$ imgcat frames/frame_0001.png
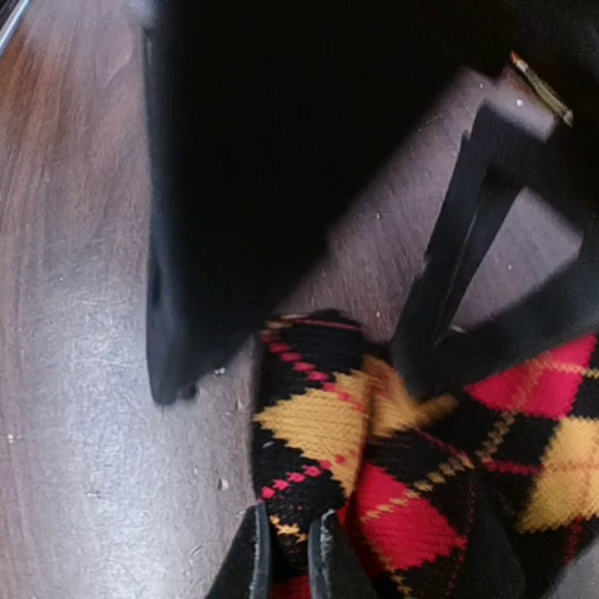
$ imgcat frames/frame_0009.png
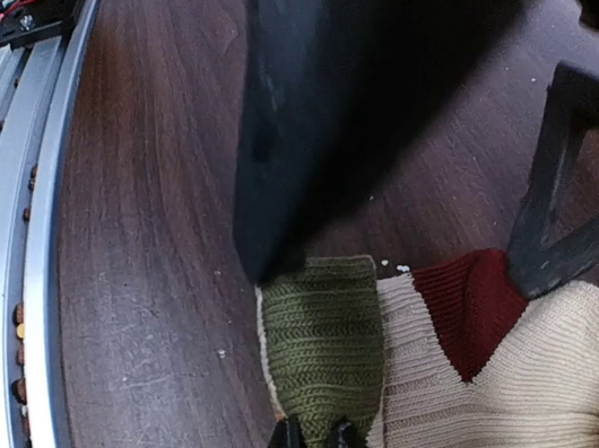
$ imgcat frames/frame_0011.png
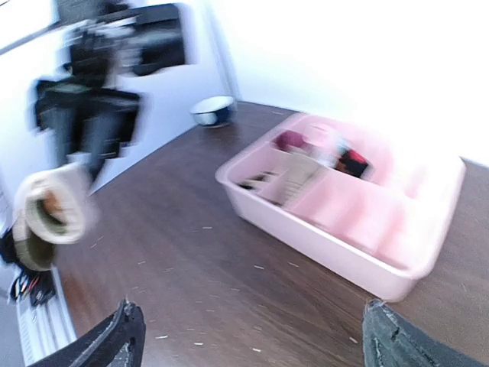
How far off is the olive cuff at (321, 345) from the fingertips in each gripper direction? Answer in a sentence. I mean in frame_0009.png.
For the jaws to reach the olive cuff at (321, 345), they need to travel 0.1cm to the right, 2.4cm up and 1.0cm forward.
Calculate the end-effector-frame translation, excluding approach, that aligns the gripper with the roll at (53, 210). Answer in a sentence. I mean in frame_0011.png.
Aiming the tool tip at the roll at (53, 210) without moving forward requires 10.5cm to the left and 2.9cm up.
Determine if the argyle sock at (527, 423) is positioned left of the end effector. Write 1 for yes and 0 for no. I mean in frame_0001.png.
0
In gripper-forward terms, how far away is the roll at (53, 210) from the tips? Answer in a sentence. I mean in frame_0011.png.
The along-axis distance from the fingertips to the roll at (53, 210) works out to 3.2cm.
